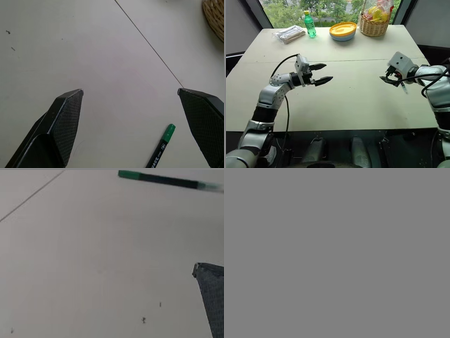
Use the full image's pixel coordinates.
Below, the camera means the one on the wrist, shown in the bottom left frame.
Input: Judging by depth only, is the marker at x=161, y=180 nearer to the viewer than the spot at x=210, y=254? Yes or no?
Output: No.
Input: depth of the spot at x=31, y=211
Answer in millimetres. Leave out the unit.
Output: 337
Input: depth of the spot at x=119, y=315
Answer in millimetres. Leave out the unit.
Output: 230
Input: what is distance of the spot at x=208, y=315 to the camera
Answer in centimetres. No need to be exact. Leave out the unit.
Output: 10
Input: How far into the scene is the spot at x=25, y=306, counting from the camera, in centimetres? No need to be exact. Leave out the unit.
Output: 23
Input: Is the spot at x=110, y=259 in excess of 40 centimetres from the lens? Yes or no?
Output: No.
